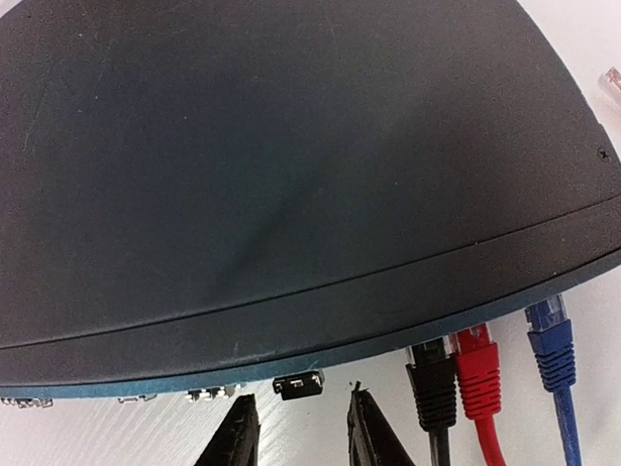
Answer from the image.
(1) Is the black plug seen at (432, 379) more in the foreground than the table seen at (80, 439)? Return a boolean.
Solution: true
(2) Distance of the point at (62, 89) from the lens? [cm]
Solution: 12 cm from the camera.
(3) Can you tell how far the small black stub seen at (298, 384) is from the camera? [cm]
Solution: It's about 9 cm away.
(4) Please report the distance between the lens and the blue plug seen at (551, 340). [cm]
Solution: About 9 cm.
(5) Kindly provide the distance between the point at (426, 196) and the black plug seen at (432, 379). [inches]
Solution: Close to 2 in.
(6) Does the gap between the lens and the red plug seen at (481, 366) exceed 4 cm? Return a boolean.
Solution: true
